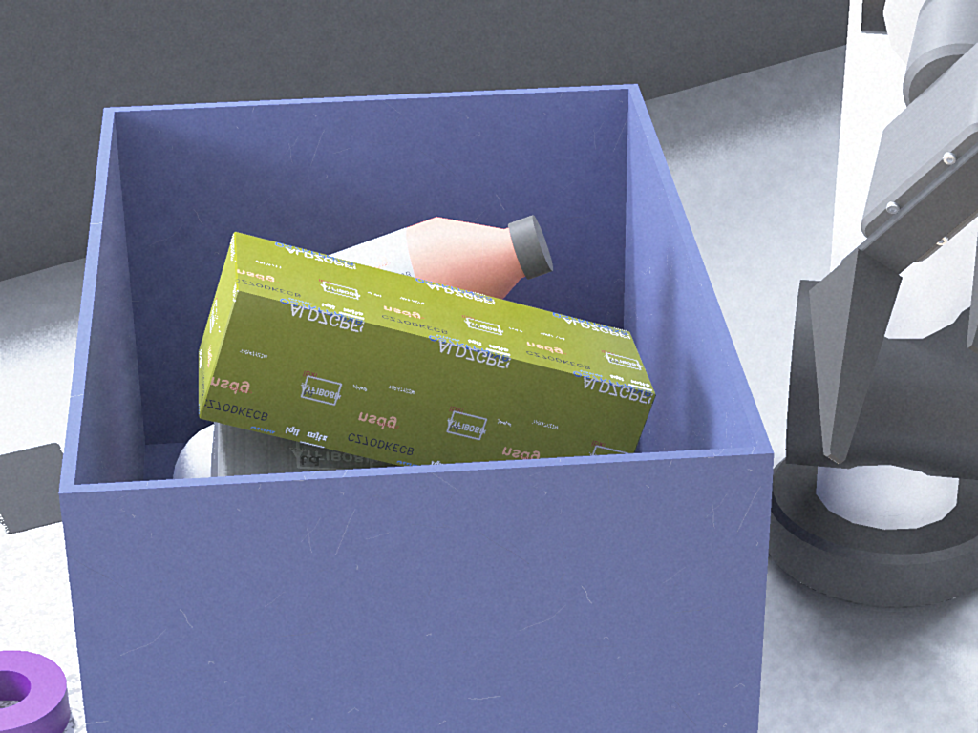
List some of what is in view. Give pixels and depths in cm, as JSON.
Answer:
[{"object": "card", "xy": [31, 488], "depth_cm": 141.1}]

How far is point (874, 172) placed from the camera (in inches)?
36.86

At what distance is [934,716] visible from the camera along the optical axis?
121.9cm

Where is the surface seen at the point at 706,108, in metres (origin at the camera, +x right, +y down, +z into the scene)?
(0.169, -0.202, 1.885)

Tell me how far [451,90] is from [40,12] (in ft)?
1.117

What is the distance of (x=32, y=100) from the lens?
1.598 m

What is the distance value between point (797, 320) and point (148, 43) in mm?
566

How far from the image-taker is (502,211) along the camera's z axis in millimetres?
1394

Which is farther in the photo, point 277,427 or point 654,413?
point 654,413

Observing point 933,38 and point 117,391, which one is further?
point 117,391

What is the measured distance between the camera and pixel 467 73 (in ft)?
5.871

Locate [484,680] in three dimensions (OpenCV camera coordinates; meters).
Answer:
(-0.002, 0.139, 1.068)

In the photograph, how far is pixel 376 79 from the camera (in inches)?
68.74

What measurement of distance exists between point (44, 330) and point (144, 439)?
0.564 feet

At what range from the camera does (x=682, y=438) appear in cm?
123.4

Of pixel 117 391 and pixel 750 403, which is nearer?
pixel 750 403

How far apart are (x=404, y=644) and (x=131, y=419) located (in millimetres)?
348

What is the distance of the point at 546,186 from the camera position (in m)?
1.389
